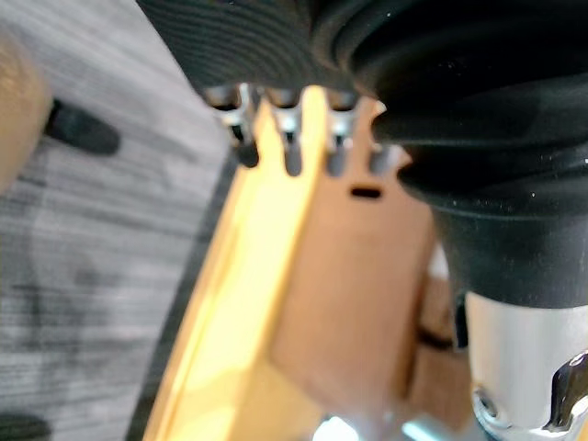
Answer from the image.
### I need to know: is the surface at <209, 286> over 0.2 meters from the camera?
Yes.

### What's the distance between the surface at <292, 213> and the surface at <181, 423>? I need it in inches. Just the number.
16.0

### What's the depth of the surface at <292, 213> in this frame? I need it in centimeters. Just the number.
54.8

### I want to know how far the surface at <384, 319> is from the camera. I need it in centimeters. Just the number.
42.9

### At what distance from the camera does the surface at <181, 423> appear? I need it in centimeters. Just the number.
46.4

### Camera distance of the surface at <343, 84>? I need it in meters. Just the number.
0.093

